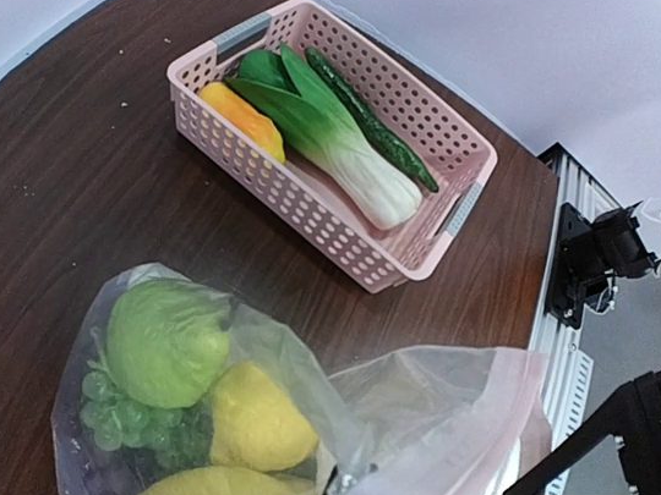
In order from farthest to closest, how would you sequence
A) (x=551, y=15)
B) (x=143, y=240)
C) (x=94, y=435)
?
1. (x=551, y=15)
2. (x=143, y=240)
3. (x=94, y=435)

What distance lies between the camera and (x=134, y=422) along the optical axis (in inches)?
8.96

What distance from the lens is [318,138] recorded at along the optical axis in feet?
1.271

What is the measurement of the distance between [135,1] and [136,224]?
0.336m

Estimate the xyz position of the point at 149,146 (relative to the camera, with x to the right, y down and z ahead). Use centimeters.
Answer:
(-18.4, -10.4, 38.5)

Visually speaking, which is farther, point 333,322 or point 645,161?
point 645,161

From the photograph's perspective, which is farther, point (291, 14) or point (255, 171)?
point (291, 14)

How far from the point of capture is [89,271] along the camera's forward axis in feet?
1.058

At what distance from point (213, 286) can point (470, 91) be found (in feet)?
1.705

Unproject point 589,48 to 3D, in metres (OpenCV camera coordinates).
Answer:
(0.370, -0.296, 0.469)

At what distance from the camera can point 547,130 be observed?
2.017ft

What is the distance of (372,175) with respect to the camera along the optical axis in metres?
0.395

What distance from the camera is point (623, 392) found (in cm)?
11.7

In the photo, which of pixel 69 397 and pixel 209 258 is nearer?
pixel 69 397

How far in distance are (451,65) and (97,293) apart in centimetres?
59.1

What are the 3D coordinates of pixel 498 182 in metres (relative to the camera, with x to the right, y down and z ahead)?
(0.233, -0.092, 0.536)

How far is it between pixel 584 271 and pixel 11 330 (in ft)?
2.168

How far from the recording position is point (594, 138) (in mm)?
581

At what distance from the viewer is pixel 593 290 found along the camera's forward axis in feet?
1.691

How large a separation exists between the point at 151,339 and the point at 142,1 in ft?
1.580

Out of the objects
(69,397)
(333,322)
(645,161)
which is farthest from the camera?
(645,161)

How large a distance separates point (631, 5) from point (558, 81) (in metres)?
0.173

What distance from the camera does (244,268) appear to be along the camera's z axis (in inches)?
14.67
